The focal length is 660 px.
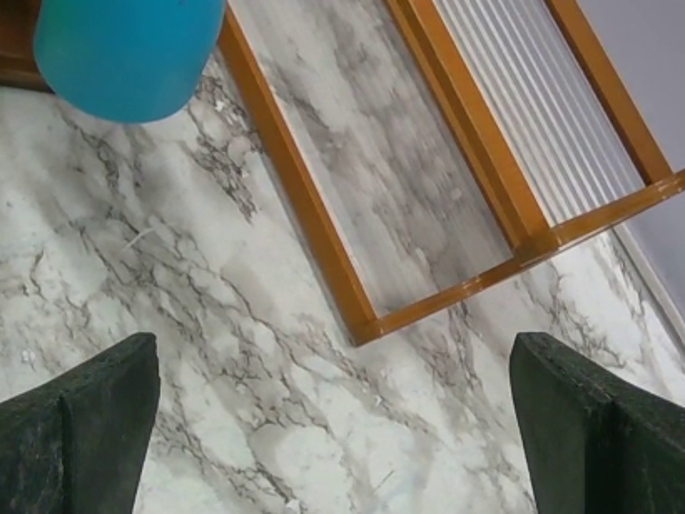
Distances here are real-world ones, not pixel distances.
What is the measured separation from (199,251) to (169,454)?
13.0cm

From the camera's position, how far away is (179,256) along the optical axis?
1.405ft

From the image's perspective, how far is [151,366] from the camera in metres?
0.145

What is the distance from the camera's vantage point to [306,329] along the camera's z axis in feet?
1.470

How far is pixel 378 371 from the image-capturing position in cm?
46.0

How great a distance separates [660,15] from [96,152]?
0.449 metres

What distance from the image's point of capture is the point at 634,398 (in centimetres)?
9.9

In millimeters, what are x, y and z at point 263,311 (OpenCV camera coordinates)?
(-53, 36, 439)

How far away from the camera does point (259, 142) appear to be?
0.484m

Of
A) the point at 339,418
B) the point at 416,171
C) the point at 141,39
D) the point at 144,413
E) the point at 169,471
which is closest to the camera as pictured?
the point at 144,413

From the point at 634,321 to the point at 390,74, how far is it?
313mm

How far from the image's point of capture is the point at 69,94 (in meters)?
0.319

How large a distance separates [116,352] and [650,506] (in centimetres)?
9.7

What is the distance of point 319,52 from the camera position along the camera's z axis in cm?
53.8

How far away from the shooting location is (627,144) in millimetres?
418

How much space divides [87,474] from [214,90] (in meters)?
0.409

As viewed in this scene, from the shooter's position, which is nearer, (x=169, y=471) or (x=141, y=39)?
(x=141, y=39)

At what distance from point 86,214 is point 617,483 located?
382 mm

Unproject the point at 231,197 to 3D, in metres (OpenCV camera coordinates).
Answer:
(-0.077, -0.041, 0.458)

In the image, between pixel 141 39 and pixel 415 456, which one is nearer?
pixel 141 39

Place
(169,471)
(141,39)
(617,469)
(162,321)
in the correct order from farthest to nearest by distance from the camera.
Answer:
(162,321)
(169,471)
(141,39)
(617,469)

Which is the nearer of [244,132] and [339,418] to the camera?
[339,418]

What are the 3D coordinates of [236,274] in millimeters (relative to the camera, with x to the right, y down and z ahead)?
(-70, 12, 440)
